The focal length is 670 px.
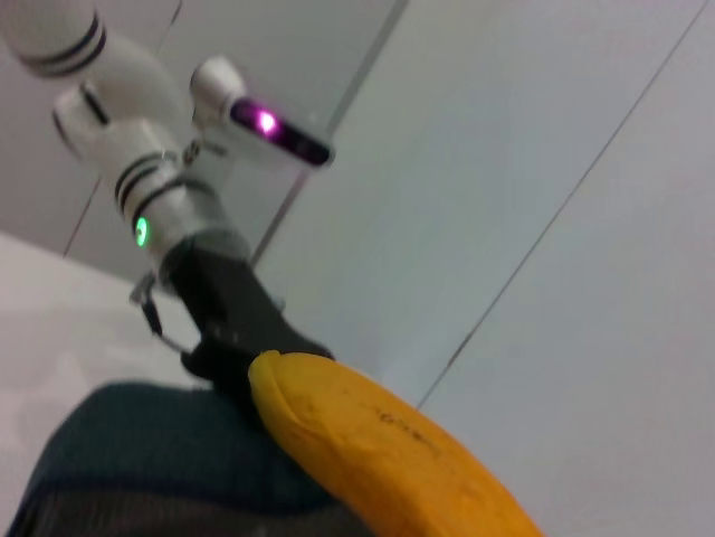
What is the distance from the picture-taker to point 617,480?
1.660 feet

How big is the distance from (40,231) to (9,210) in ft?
0.23

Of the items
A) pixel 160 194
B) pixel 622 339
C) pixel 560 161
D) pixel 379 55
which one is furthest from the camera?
pixel 379 55

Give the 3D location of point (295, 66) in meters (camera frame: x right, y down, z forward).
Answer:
(-0.129, -0.379, 1.260)

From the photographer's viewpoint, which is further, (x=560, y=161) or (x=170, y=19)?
(x=170, y=19)

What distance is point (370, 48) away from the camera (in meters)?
1.23

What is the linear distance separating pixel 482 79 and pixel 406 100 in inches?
7.58

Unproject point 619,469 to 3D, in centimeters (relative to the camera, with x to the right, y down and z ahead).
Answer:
(18.9, 14.7, 50.8)

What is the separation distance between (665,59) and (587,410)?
31.3 cm

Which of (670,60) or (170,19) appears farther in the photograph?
(170,19)

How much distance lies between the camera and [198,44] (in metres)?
1.24

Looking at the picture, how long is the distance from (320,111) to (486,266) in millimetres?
689

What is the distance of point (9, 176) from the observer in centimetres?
133.4

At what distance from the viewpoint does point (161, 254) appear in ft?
1.30

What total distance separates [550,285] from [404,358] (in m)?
0.23

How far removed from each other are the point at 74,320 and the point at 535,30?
1.933 ft

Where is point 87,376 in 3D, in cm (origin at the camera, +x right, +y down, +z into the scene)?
(-24.3, 9.3, 59.9)

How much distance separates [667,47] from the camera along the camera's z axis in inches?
23.68

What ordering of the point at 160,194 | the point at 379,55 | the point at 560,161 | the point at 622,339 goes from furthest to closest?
the point at 379,55 > the point at 560,161 > the point at 622,339 > the point at 160,194

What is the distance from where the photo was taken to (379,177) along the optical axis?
101.1 centimetres

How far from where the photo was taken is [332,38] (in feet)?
4.06

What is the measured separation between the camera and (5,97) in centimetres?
126.0

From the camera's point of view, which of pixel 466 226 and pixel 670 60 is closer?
pixel 670 60
